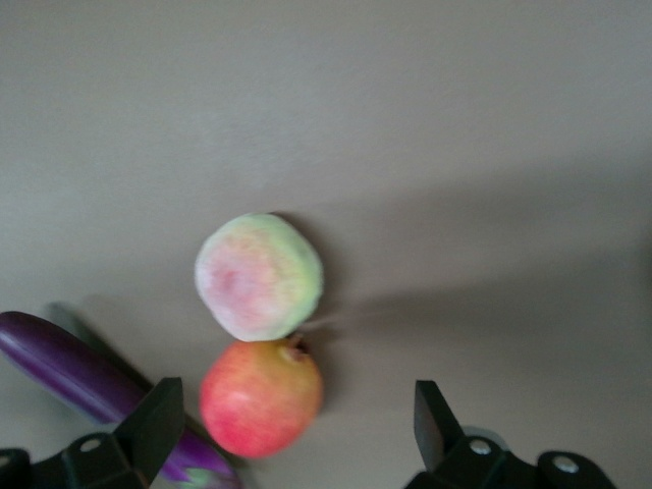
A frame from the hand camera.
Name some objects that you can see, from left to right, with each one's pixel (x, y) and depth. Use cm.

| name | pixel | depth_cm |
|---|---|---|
| purple eggplant | [63, 364] | 28.8 |
| pink green peach | [257, 275] | 22.0 |

